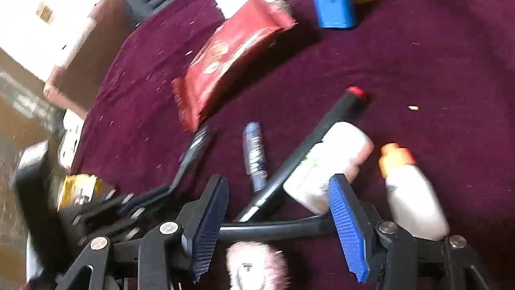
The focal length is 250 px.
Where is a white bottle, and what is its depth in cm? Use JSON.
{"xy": [329, 164], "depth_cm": 15.1}
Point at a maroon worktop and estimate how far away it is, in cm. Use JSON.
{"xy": [469, 93], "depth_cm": 14.4}
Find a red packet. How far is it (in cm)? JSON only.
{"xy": [227, 60], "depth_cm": 25.1}
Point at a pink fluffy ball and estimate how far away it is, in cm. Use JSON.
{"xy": [256, 278], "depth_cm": 13.9}
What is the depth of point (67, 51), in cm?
109.7
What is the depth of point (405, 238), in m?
0.067
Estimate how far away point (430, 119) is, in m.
0.155
